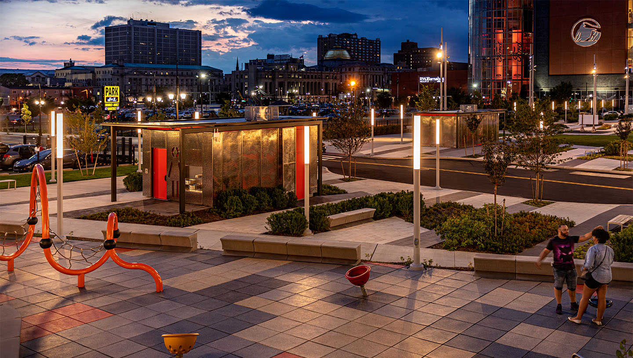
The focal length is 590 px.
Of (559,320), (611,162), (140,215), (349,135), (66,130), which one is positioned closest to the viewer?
(559,320)

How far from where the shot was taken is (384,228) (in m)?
20.3

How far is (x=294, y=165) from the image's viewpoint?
2670cm

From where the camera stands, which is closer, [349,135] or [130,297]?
[130,297]

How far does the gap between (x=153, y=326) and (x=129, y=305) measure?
1506 mm

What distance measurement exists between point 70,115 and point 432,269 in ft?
105

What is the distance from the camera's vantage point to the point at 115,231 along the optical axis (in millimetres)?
13281

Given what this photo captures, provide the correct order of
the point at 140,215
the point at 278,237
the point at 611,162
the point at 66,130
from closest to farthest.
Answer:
1. the point at 278,237
2. the point at 140,215
3. the point at 611,162
4. the point at 66,130

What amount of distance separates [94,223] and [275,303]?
1081cm

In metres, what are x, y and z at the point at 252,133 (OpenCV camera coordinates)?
(-2.70, -1.90, 24.83)

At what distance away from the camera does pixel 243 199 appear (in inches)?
912

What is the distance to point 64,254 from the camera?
54.3 ft

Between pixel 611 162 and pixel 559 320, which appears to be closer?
pixel 559 320

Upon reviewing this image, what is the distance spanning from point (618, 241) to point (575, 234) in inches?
169

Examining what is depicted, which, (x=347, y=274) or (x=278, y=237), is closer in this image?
(x=347, y=274)

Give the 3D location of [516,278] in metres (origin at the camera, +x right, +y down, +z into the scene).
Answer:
(4.66, 2.32, 13.84)

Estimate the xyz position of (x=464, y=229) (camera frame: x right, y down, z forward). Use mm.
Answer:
(4385, 1498, 17578)

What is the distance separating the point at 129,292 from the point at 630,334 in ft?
32.7

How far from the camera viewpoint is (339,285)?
44.4ft

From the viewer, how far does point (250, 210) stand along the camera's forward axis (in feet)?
75.4

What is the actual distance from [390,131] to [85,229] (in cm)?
4999

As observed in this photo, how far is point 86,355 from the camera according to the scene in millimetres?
9594

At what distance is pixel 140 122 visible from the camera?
82.2 feet
